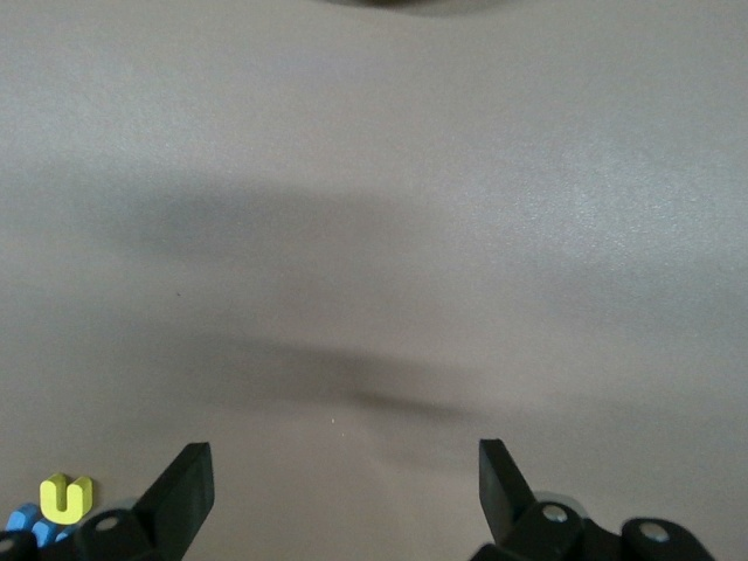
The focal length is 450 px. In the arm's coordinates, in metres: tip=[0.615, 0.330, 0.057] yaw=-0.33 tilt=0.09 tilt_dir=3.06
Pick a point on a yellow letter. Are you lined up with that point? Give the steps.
Yellow letter: pixel (66, 503)
Where the gripper would land: (364, 386)
Gap right in the picture ≈ -0.162 m
Gap up in the picture ≈ -0.068 m
Picture right, in the arm's axes = (cos(yaw), sin(yaw)) = (cos(-0.33), sin(-0.33)) = (0.946, -0.324)
Picture up, in the arm's axes = (-sin(yaw), cos(yaw)) = (0.324, 0.946)
Move = gap right × picture right + gap up × picture up = -0.162 × (0.946, -0.324) + (-0.068) × (0.324, 0.946) = (-0.175, -0.012) m
Target = tip + move = (0.615, 0.330) + (-0.175, -0.012) = (0.440, 0.318) m
Length of the move = √((-0.175)² + (-0.012)²) = 0.175 m
Lined up (within 0.02 m)? 0.175 ≥ 0.02, so no
